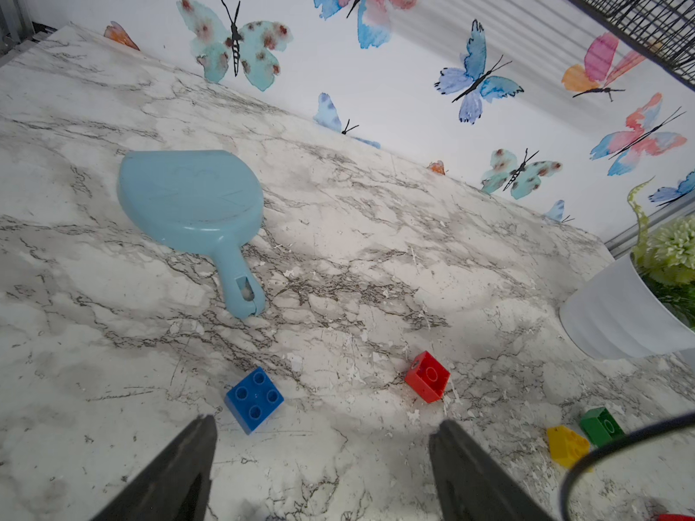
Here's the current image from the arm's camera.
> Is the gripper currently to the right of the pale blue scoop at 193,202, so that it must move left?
yes
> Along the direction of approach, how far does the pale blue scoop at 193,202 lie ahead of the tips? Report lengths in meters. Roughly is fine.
0.22
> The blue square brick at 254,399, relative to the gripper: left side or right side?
left
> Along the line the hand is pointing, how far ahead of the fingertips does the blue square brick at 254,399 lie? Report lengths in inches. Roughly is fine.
3
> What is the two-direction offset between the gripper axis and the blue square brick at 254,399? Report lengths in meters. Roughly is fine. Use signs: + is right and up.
-0.05, -0.09
